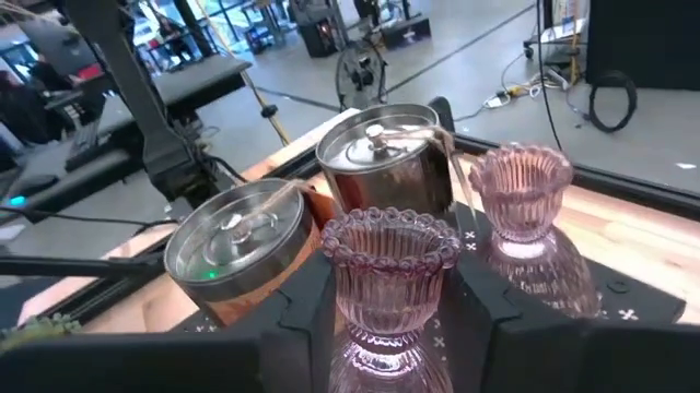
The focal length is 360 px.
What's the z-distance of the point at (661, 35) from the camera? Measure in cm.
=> It's about 185.1 cm away.
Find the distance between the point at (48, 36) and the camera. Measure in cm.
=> It's about 312.2 cm away.
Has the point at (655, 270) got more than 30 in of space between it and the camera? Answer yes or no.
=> no
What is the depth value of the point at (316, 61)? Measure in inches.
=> The camera is 201.7 in from the point at (316, 61).
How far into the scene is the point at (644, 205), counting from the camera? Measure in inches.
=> Maybe 15.0 in.
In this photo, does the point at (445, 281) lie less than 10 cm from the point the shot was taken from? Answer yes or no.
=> yes
